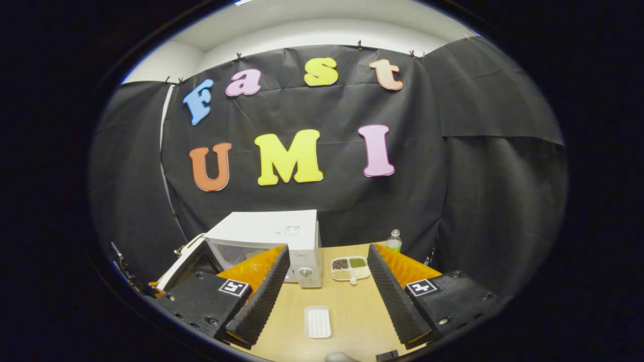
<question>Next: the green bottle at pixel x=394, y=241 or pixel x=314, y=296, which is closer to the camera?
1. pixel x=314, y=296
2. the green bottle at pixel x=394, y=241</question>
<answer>1. pixel x=314, y=296</answer>
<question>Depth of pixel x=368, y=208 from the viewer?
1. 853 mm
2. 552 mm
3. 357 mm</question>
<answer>1. 853 mm</answer>
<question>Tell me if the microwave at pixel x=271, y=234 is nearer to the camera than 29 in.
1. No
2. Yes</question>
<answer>2. Yes</answer>
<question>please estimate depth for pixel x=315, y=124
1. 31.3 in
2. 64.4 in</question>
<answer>1. 31.3 in</answer>
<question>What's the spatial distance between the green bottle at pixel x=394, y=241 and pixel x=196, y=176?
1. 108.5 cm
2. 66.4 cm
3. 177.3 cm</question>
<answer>1. 108.5 cm</answer>
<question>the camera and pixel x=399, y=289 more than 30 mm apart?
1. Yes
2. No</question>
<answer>1. Yes</answer>
